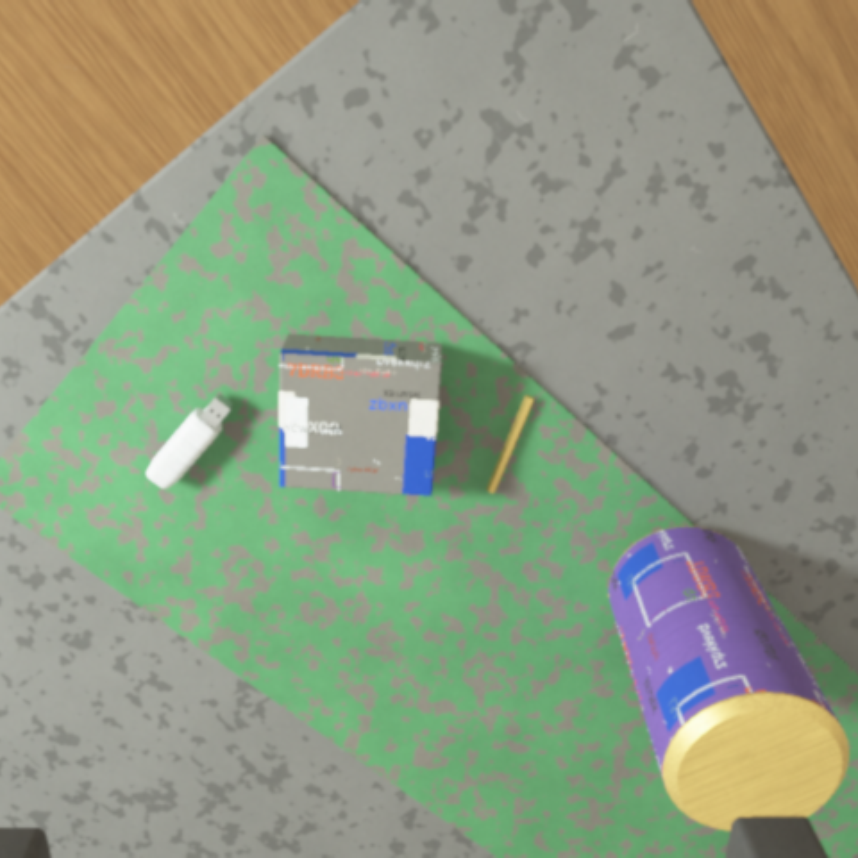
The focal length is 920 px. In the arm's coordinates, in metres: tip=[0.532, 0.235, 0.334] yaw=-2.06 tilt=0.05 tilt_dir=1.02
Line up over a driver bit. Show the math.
Driver bit: at (510, 444)
Going straight down, the gripper lands at: (417, 287)
Error right in the picture ≈ 0.042 m
Error up in the picture ≈ -0.070 m
Picture right, in the arm's axes = (cos(yaw), sin(yaw)) = (cos(-2.06), sin(-2.06)) = (-0.470, -0.883)
Picture up, in the arm's axes = (-sin(yaw), cos(yaw)) = (0.883, -0.470)
Move = error right × picture right + error up × picture up = 0.042 × (-0.470, -0.883) + (-0.070) × (0.883, -0.470) = (-0.082, -0.004) m
Goal = tip + move = (0.532, 0.235) + (-0.082, -0.004) = (0.450, 0.231) m
Length of the move = √((-0.082)² + (-0.004)²) = 0.082 m
Lined up to begin with (within 0.02 m)? 0.082 ≥ 0.02, so no
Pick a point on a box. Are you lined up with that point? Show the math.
Box: at (358, 413)
Going straight down, the gripper lands at: (417, 287)
Error right in the picture ≈ -0.024 m
Error up in the picture ≈ -0.046 m
Picture right, in the arm's axes = (cos(yaw), sin(yaw)) = (cos(-2.06), sin(-2.06)) = (-0.470, -0.883)
Picture up, in the arm's axes = (-sin(yaw), cos(yaw)) = (0.883, -0.470)
Move = error right × picture right + error up × picture up = -0.024 × (-0.470, -0.883) + (-0.046) × (0.883, -0.470) = (-0.029, 0.043) m
Goal = tip + move = (0.532, 0.235) + (-0.029, 0.043) = (0.503, 0.278) m
Length of the move = √((-0.029)² + 0.043²) = 0.052 m
Lined up (within 0.02 m)? 0.052 ≥ 0.02, so no
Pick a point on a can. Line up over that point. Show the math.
Can: at (723, 683)
Going straight down, the gripper lands at: (417, 287)
Error right in the picture ≈ 0.110 m
Error up in the picture ≈ -0.113 m
Picture right, in the arm's axes = (cos(yaw), sin(yaw)) = (cos(-2.06), sin(-2.06)) = (-0.470, -0.883)
Picture up, in the arm's axes = (-sin(yaw), cos(yaw)) = (0.883, -0.470)
Move = error right × picture right + error up × picture up = 0.110 × (-0.470, -0.883) + (-0.113) × (0.883, -0.470) = (-0.151, -0.044) m
Goal = tip + move = (0.532, 0.235) + (-0.151, -0.044) = (0.381, 0.191) m
Length of the move = √((-0.151)² + (-0.044)²) = 0.157 m
Lined up to begin with (within 0.02 m)? 0.157 ≥ 0.02, so no
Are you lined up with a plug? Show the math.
Plug: at (188, 442)
Going straight down, the gripper lands at: (417, 287)
Error right in the picture ≈ -0.100 m
Error up in the picture ≈ -0.067 m
Picture right, in the arm's axes = (cos(yaw), sin(yaw)) = (cos(-2.06), sin(-2.06)) = (-0.470, -0.883)
Picture up, in the arm's axes = (-sin(yaw), cos(yaw)) = (0.883, -0.470)
Move = error right × picture right + error up × picture up = -0.100 × (-0.470, -0.883) + (-0.067) × (0.883, -0.470) = (-0.012, 0.120) m
Goal = tip + move = (0.532, 0.235) + (-0.012, 0.120) = (0.520, 0.355) m
Length of the move = √((-0.012)² + 0.120²) = 0.121 m
Lined up (within 0.02 m)? 0.121 ≥ 0.02, so no
